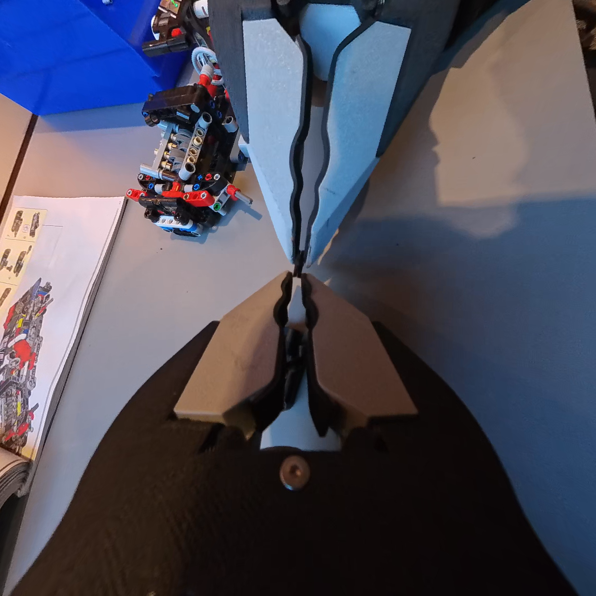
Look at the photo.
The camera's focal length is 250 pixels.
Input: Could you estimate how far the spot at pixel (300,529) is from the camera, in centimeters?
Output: 4.3
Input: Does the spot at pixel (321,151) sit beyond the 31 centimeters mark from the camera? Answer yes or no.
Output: No.
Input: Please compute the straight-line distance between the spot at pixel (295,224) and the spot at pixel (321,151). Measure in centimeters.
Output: 9.4
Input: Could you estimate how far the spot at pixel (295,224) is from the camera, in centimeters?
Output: 13.0
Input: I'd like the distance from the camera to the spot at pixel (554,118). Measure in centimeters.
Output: 14.0
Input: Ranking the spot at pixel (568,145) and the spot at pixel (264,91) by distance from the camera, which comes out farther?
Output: spot at pixel (568,145)
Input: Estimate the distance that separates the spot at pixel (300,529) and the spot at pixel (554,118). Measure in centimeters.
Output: 22.3
